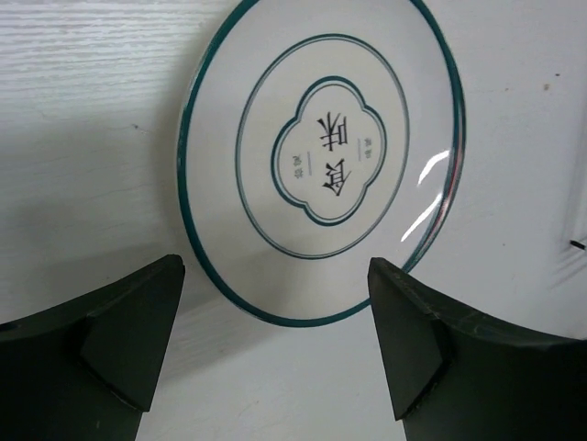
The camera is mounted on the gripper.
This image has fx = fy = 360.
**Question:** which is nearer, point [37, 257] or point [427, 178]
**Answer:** point [37, 257]

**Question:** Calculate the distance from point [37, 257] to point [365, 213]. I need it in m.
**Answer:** 0.181

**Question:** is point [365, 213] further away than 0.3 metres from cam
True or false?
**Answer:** false

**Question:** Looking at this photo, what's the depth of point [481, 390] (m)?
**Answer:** 0.063

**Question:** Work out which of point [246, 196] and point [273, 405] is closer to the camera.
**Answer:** point [246, 196]

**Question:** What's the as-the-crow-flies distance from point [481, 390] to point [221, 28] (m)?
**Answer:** 0.163

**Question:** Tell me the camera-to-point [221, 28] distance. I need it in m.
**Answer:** 0.158

